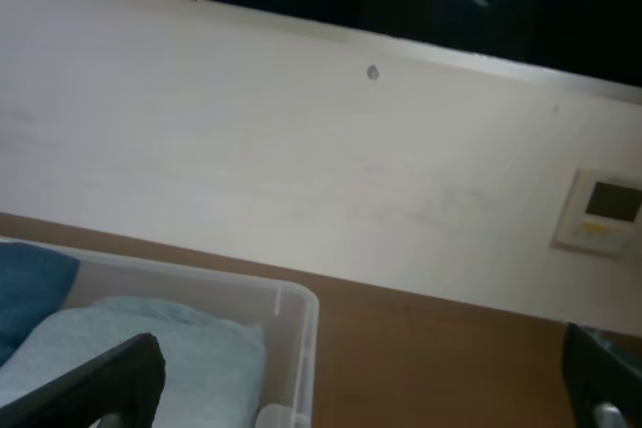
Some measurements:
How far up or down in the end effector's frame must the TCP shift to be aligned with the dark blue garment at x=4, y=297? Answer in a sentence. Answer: The TCP, moving up or down in the gripper's own frame to center on the dark blue garment at x=4, y=297, needs to go 7.9 cm down.
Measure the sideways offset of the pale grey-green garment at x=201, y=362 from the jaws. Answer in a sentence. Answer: The side-to-side move that centers the gripper on the pale grey-green garment at x=201, y=362 is 9.4 cm to the left.
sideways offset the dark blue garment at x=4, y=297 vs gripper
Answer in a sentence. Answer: The arm's lateral step to align the jaws with the dark blue garment at x=4, y=297 is 21.8 cm to the left.
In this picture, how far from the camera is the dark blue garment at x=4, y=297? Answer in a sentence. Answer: The dark blue garment at x=4, y=297 appears at a camera distance of 24.2 cm.
